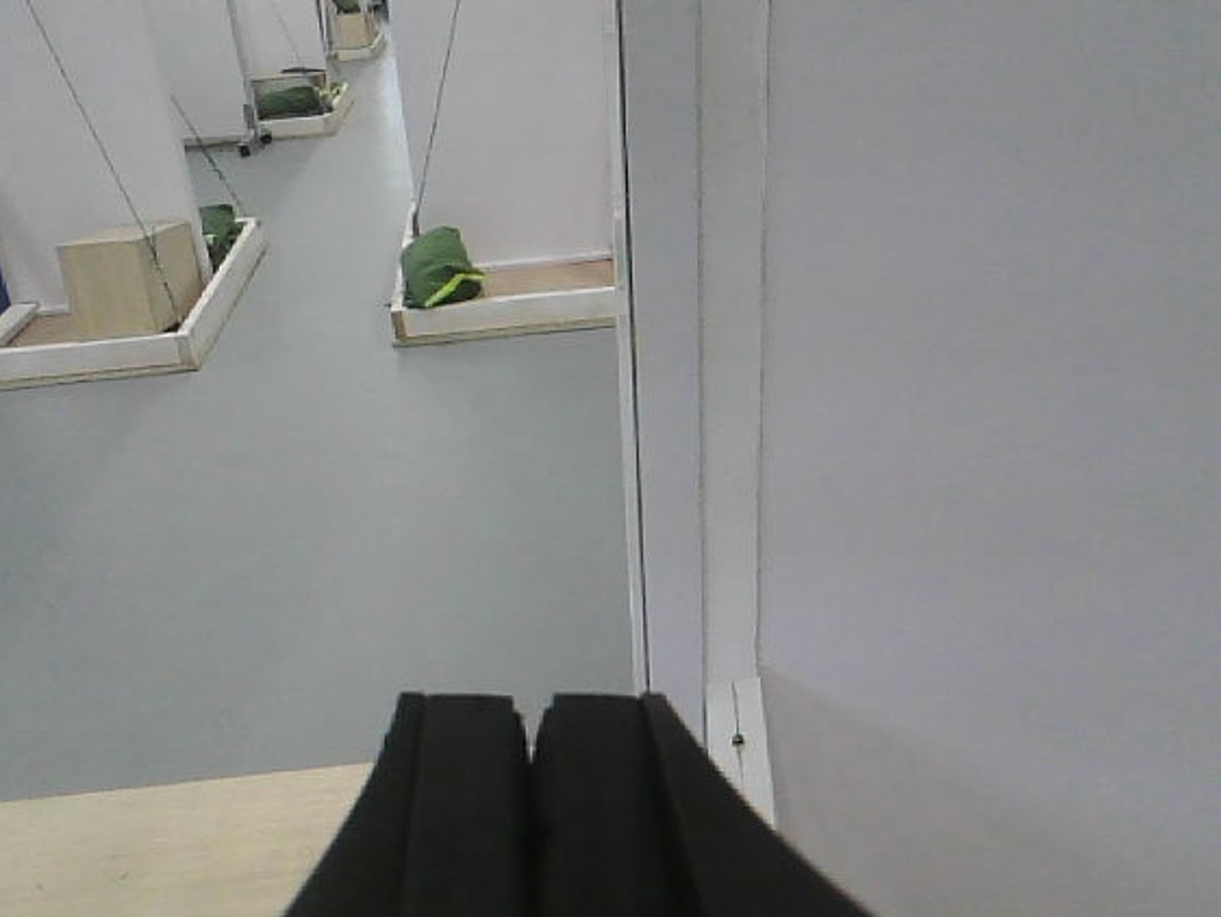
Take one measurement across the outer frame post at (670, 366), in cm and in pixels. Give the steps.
Physical size ≈ 3.6 cm
Endpoints: (628, 367), (700, 366)
Apparent size = √((700 − 628)² + (367 − 366)²) = 72 px
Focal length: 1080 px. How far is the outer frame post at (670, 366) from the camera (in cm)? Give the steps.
Depth = focal length × physical size / apparent size = 1080 × 3.6 / 72 = 54.0 cm
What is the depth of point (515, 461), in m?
2.17
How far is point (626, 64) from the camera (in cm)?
43.5
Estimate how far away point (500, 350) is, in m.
2.67
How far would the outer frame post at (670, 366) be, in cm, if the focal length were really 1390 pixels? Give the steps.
Depth = focal length × physical size / apparent size = 1390 × 3.6 / 72 = 69.5 cm
